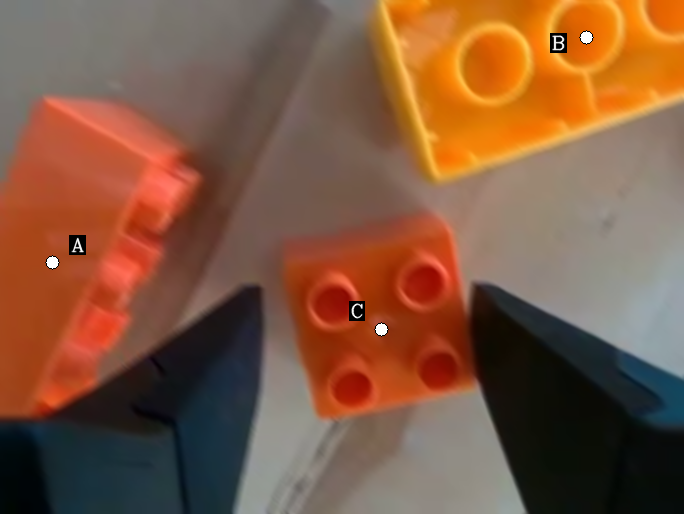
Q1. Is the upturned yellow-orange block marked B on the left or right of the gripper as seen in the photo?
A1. right

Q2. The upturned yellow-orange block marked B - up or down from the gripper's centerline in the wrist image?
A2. up

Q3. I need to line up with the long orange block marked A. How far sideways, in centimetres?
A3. left 5.1 centimetres

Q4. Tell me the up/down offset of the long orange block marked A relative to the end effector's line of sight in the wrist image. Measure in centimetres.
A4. up 2.1 centimetres

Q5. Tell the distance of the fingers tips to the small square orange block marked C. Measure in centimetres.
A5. roughly 1.1 centimetres

